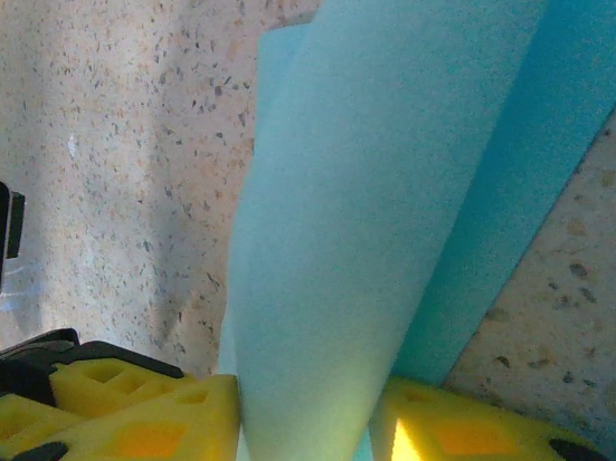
What's farther from the viewpoint: the spot at pixel (31, 246) or the spot at pixel (465, 25)? -> spot at pixel (31, 246)
How far back from the lens is the spot at pixel (248, 19) in inches? Digits only. -> 4.2
Give the depth of the spot at pixel (396, 85) relative to the camera. [inches] Digits only. -> 3.0
Which of the two, the spot at pixel (211, 137) or the spot at pixel (475, 174), is further from the camera? -> spot at pixel (211, 137)
Please tell me the depth of the spot at pixel (200, 176) as seen from the camera. [inches] Digits only. -> 5.0
